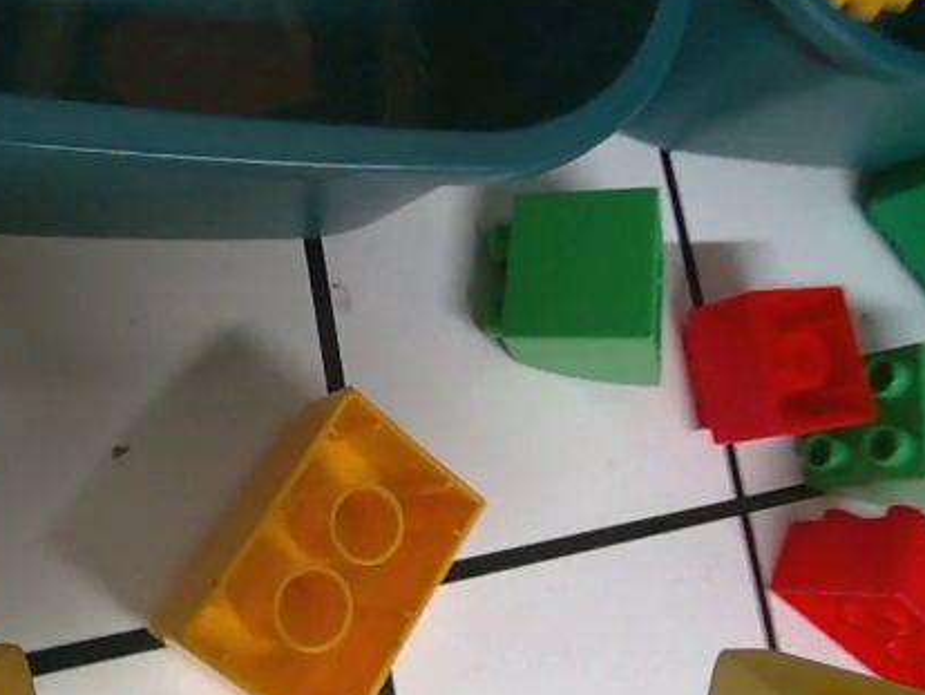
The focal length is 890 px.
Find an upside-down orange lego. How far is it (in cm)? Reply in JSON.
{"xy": [325, 566], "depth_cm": 14.2}
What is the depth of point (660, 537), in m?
0.196
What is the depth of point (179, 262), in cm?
16.0
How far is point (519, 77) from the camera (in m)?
0.154
